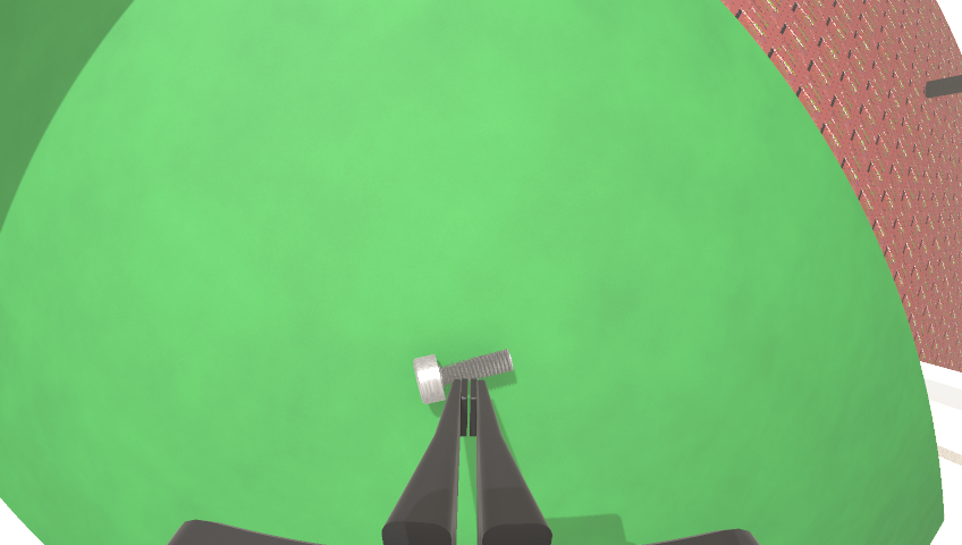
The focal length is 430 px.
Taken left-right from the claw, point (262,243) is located 8 cm to the left.
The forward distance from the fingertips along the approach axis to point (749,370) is 4 cm.
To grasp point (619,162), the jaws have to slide right.
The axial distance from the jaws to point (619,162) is 4 cm.
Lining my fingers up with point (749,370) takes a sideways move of 16 cm to the right.
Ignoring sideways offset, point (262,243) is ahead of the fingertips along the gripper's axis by 1 cm.
